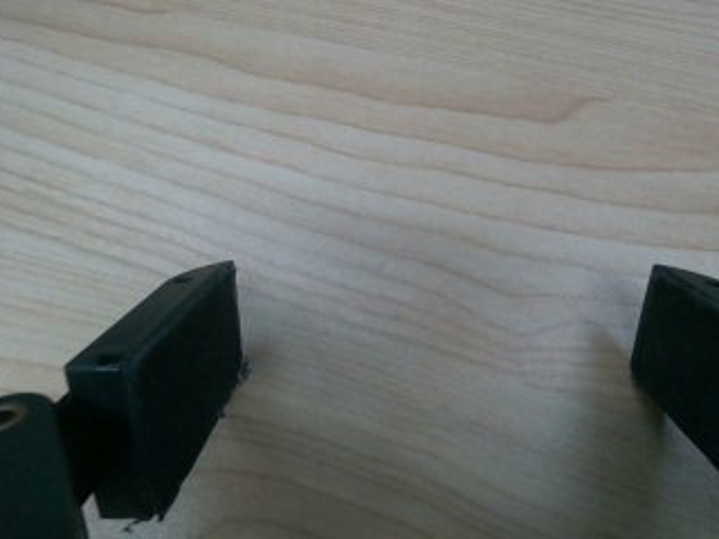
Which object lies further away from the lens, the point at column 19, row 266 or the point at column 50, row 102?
The point at column 50, row 102.
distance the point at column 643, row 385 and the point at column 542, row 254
3.5 cm.
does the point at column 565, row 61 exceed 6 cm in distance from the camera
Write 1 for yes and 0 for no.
1
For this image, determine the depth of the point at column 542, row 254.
11.2 cm.
